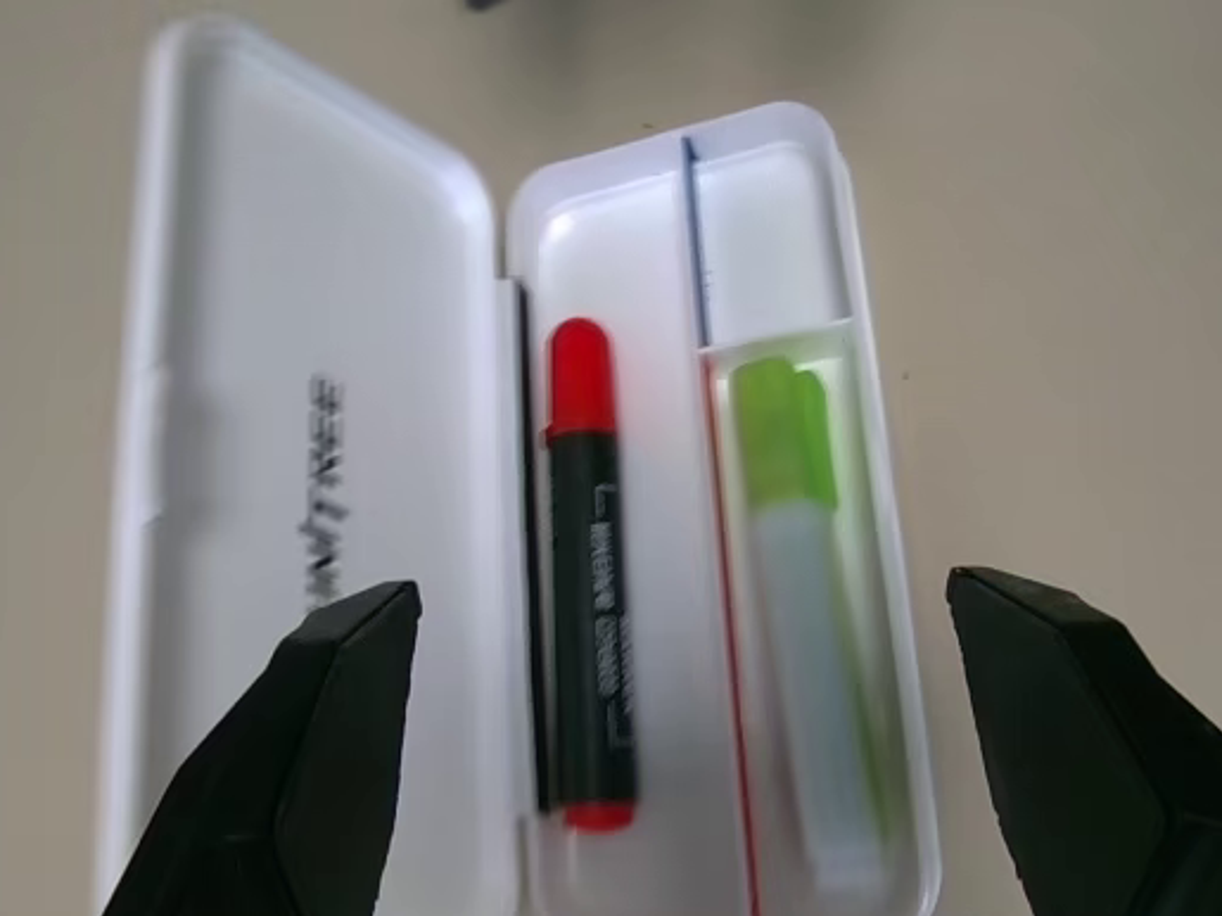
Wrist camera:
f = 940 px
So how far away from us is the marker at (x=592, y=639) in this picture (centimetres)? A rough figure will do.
That's 21 cm.
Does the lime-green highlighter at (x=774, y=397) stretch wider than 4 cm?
no
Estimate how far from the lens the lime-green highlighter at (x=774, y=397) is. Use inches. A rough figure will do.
I'd say 8 in.
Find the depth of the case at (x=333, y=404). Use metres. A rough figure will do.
Its depth is about 0.20 m.
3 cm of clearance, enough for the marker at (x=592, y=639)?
yes
